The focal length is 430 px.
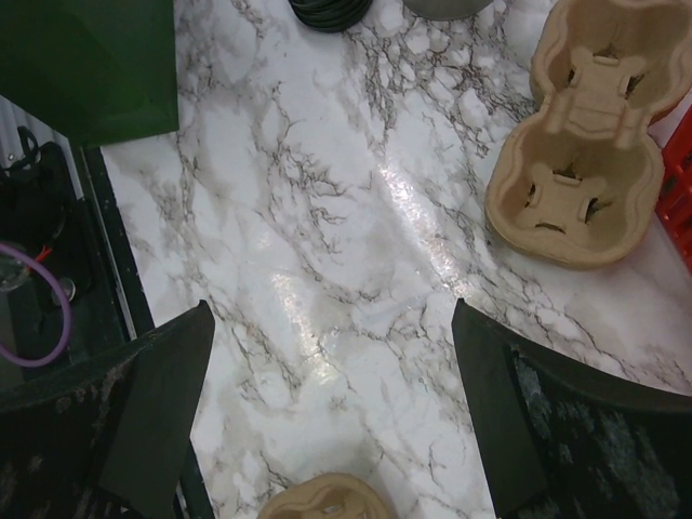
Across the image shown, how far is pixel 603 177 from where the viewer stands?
12.54 inches

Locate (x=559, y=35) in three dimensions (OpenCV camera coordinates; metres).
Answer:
(0.159, -0.171, 0.316)

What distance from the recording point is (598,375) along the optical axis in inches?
3.39

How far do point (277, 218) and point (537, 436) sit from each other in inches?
13.83

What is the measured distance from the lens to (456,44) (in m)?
0.40

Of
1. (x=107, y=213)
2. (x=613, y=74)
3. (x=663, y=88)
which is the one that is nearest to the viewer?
(x=663, y=88)

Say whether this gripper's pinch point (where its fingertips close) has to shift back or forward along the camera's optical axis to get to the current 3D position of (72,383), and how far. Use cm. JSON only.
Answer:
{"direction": "back", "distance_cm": 6.6}

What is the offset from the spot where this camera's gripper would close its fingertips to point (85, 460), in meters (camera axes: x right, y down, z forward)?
(-0.043, 0.017, -0.071)

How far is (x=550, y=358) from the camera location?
9.6 cm

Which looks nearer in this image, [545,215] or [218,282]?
[545,215]

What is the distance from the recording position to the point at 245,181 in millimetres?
428

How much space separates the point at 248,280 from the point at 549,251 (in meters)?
0.26

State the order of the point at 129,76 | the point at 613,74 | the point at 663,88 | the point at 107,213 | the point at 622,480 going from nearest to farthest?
1. the point at 622,480
2. the point at 663,88
3. the point at 613,74
4. the point at 129,76
5. the point at 107,213

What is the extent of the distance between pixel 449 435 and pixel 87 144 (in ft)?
1.57

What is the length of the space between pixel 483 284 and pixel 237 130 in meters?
0.29

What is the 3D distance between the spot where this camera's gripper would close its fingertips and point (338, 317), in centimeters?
22.8

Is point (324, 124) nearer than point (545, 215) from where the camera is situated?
No

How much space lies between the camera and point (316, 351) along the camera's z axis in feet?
1.23

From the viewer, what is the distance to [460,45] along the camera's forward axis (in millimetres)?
400

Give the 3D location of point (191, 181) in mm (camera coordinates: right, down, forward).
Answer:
(-165, -85, 445)

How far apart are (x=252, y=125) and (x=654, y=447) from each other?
1.455ft

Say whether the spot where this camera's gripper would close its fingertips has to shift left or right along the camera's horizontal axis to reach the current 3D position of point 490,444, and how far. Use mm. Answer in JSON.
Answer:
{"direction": "right", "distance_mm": 44}

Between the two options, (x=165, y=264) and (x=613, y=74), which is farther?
(x=165, y=264)

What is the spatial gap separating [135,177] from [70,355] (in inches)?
7.83

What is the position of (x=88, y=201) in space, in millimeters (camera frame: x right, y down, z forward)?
(-295, -68, 476)

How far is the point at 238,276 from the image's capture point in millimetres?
408

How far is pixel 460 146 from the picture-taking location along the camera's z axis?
1.246 ft
